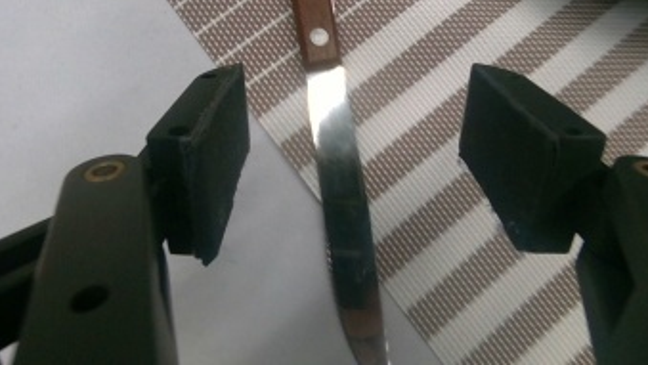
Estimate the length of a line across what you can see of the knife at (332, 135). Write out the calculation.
Actual size ≈ 1.3 cm
Edge pixels: (314, 138), (353, 132)
Size in the image = √((353 − 314)² + (138 − 132)²) = 39 px
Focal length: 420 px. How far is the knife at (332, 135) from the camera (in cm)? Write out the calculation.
Depth = focal length × actual size ÷ size in the image = 420 × 1.3 ÷ 39 = 14.0 cm
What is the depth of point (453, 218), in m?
0.138
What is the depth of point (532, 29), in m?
0.149
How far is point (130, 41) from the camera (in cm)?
14.3
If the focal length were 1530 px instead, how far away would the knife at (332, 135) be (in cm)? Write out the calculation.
Depth = focal length × actual size ÷ size in the image = 1530 × 1.3 ÷ 39 = 51.0 cm
